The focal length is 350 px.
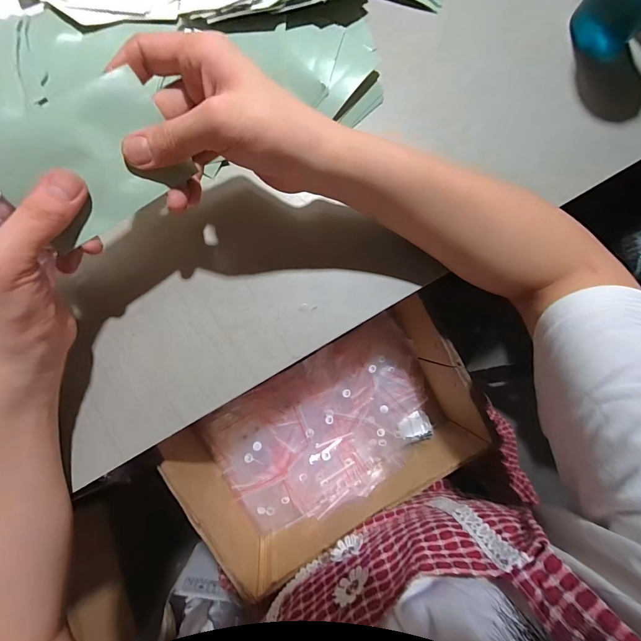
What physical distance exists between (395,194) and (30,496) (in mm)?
315

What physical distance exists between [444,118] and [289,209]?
178 mm

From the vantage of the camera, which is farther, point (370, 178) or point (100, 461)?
point (100, 461)

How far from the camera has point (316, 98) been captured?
0.982ft

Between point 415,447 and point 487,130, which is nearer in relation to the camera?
point 487,130

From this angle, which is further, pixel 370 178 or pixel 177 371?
pixel 177 371

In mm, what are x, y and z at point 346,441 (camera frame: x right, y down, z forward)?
(32, 150, 428)

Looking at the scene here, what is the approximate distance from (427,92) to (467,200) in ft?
0.530

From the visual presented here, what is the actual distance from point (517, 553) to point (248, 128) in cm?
29.0

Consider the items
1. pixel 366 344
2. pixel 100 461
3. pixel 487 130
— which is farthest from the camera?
pixel 366 344

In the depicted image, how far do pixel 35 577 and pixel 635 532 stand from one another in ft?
1.172

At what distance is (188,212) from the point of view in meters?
0.299

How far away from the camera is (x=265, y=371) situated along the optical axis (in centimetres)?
29.4

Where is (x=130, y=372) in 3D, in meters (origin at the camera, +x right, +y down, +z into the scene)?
(-0.155, 0.043, 0.284)

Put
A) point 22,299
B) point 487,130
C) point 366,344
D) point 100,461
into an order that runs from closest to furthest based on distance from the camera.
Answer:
point 22,299
point 100,461
point 487,130
point 366,344

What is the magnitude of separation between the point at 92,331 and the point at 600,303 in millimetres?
377

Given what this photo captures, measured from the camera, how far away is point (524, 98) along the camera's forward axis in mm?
337

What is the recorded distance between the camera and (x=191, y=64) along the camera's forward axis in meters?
0.199

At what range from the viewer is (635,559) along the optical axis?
15.8 cm

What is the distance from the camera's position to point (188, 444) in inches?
14.76

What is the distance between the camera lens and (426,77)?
33.4 centimetres

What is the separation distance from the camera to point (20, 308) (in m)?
0.189

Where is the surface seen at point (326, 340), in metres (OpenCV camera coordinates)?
(0.005, 0.017, 0.300)
